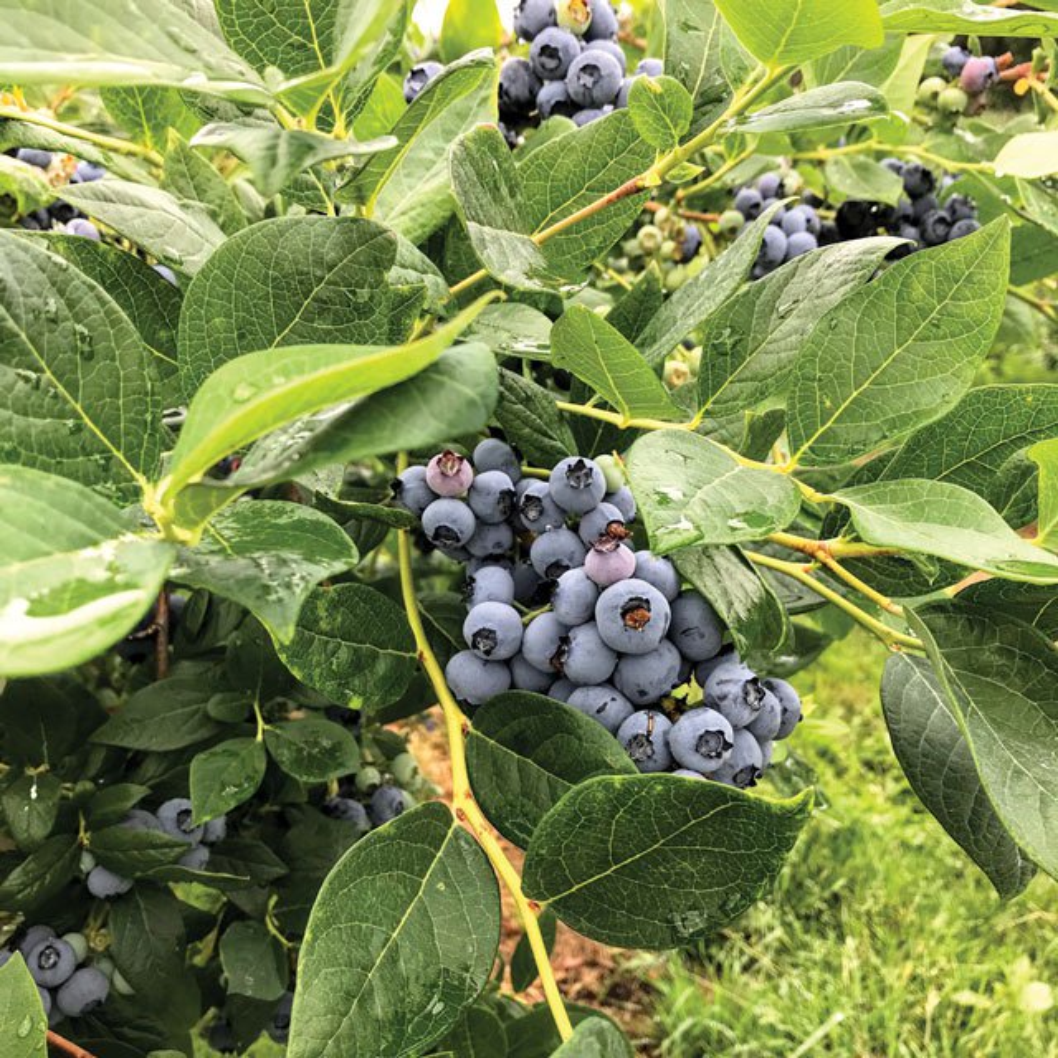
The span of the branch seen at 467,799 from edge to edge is 5 millimeters.
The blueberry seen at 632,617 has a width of 17 millimeters.
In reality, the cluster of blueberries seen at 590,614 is 53 millimeters wide.
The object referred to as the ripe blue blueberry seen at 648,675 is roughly 16 millimeters long.
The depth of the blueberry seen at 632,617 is 351 millimeters.
